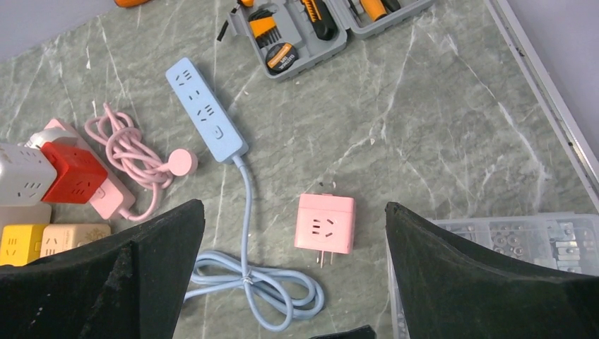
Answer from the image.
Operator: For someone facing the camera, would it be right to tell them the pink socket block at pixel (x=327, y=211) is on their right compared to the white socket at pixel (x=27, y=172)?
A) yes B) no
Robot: B
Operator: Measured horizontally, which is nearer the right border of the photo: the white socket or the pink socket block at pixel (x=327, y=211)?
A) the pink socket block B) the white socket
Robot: A
